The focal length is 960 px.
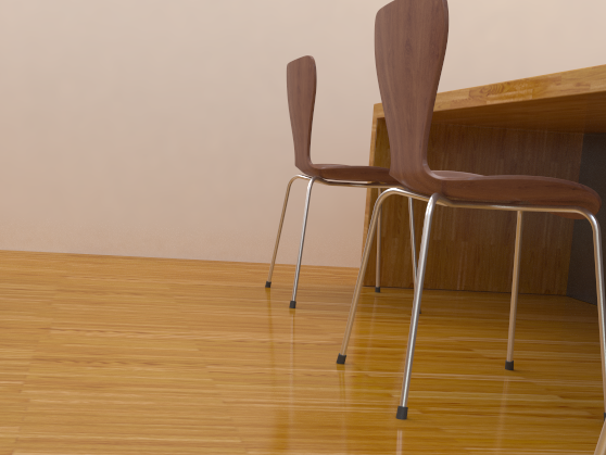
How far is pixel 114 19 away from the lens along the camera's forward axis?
3585 mm

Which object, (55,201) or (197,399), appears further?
(55,201)

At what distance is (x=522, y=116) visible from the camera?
2.66 metres

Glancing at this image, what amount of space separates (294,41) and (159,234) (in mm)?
898

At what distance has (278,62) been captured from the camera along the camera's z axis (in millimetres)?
3723

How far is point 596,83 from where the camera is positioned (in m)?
1.81

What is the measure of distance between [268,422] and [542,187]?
59 cm

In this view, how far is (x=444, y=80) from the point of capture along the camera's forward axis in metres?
3.86

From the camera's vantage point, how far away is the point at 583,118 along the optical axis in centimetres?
259

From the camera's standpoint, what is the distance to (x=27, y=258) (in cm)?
334

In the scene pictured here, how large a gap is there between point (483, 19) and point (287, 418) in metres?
2.72

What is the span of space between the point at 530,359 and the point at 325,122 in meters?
1.82

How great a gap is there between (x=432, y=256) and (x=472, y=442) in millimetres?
1869

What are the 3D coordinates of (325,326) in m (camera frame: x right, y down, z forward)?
(0.05, 0.25, 2.39)

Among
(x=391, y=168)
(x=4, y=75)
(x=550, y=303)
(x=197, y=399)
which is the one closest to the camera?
(x=197, y=399)

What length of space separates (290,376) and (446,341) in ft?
2.06

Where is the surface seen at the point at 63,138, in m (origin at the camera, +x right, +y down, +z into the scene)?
(-0.90, -0.33, 3.58)

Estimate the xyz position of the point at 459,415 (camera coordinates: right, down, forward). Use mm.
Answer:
(260, 312, 1606)

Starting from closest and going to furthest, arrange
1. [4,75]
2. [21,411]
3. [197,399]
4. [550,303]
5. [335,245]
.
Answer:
[21,411] → [197,399] → [550,303] → [4,75] → [335,245]

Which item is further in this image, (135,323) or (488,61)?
(488,61)

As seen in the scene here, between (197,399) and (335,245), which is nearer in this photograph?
(197,399)

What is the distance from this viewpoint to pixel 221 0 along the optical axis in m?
3.66

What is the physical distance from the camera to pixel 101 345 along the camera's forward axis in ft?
6.37
